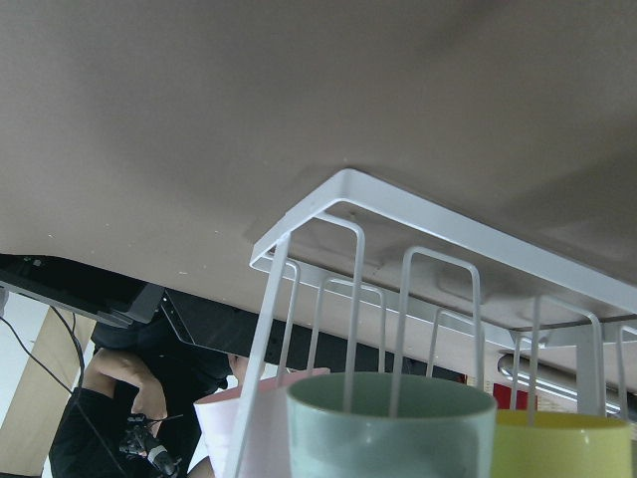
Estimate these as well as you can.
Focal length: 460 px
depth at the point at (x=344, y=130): 163 millimetres.
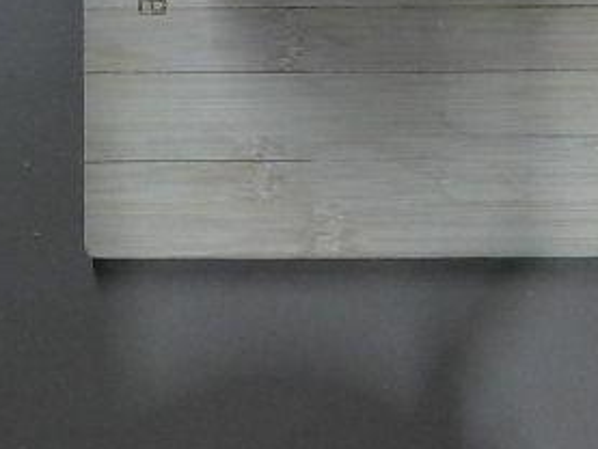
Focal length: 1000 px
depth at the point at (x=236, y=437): 365 millimetres.
